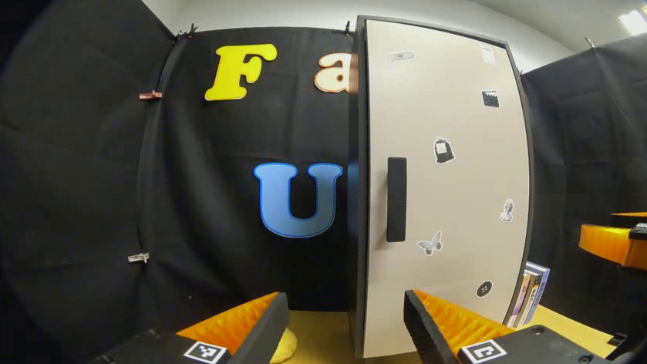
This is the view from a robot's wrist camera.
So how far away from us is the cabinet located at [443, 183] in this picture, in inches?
About 15.5 inches.

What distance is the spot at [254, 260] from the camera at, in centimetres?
About 84.1 centimetres.

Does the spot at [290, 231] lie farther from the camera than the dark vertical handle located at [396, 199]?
Yes.

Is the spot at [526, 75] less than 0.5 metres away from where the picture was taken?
No.

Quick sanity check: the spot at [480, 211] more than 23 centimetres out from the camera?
Yes.

